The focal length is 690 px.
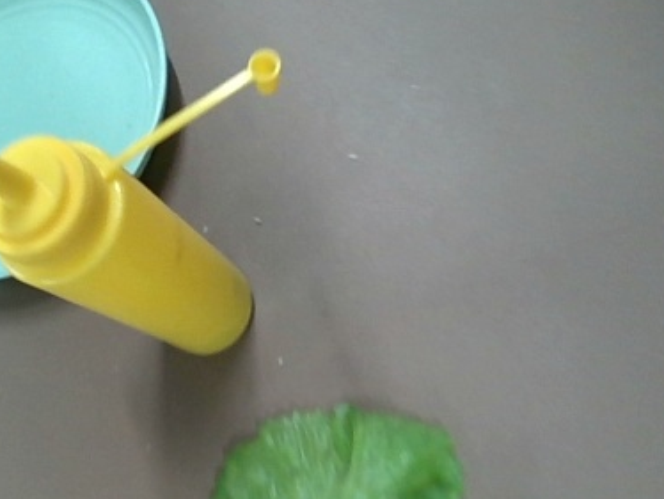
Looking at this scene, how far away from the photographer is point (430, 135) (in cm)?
33.8

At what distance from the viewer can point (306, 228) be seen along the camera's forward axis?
1.097 ft

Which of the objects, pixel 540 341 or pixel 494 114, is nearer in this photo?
pixel 540 341

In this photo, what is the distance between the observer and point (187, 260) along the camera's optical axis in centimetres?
24.2

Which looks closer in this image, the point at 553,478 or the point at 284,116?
the point at 553,478

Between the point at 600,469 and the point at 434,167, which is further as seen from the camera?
the point at 434,167

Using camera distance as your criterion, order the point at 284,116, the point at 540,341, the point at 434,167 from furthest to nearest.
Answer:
1. the point at 284,116
2. the point at 434,167
3. the point at 540,341

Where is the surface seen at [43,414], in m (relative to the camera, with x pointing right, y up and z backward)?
(-0.144, -0.082, -0.327)

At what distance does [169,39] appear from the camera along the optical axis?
1.266 ft

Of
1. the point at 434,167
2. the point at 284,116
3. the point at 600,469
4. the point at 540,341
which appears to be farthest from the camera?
the point at 284,116

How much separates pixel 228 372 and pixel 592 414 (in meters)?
0.158

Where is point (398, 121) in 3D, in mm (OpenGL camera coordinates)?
(32, 62, -343)

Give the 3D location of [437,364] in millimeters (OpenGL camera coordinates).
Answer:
(45, -51, -302)

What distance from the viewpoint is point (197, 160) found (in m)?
0.357

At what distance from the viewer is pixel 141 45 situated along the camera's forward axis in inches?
14.67

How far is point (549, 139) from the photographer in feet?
1.071

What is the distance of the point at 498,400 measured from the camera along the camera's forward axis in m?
0.293

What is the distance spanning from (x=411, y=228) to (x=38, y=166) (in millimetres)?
182

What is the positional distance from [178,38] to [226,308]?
7.02 inches

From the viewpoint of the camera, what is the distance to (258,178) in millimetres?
348

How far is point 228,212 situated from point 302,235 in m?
0.041

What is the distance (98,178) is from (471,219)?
18.2 centimetres

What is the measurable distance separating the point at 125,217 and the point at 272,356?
13.8 cm
